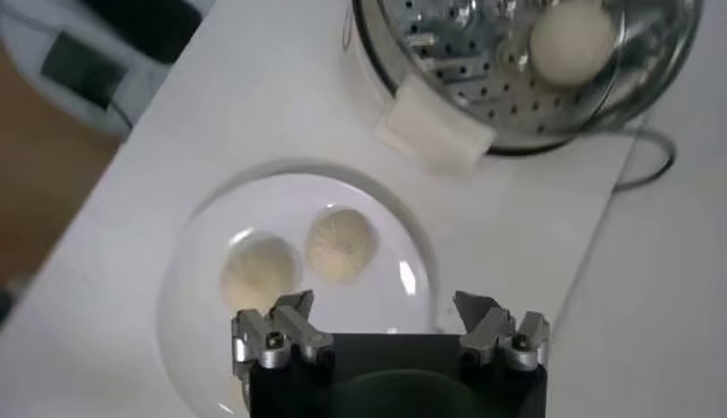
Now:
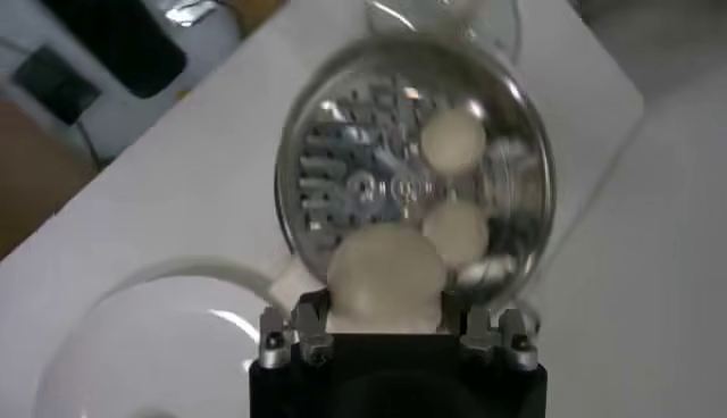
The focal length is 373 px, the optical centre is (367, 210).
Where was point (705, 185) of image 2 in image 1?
out of view
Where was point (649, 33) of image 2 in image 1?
out of view
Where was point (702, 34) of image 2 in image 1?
out of view
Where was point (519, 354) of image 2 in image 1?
on the gripper
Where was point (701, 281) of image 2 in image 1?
out of view
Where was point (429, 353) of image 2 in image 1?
on the gripper
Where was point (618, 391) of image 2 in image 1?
out of view
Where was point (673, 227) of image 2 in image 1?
out of view
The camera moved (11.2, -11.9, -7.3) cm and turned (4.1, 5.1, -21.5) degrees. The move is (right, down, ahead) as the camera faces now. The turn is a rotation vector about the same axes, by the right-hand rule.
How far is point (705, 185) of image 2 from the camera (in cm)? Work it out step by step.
Match in image 1: out of view, so can't triangulate
Depth ≈ 54.4 cm
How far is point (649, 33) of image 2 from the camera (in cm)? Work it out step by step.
Match in image 1: out of view, so can't triangulate
Depth ≈ 101.0 cm
